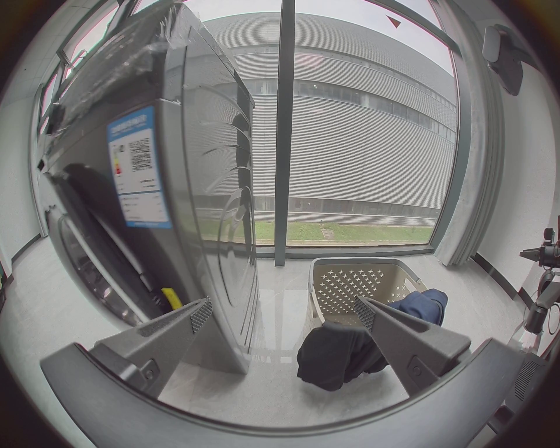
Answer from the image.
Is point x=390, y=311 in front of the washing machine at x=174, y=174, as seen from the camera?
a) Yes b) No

a

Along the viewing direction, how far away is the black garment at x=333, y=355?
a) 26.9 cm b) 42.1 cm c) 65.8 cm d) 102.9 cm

a

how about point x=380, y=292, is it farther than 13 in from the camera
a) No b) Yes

b

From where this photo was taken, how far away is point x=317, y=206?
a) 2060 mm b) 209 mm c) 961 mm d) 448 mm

c

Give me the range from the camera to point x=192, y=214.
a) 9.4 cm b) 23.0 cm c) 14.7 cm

c

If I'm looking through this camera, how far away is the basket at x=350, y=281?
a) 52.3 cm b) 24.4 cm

a

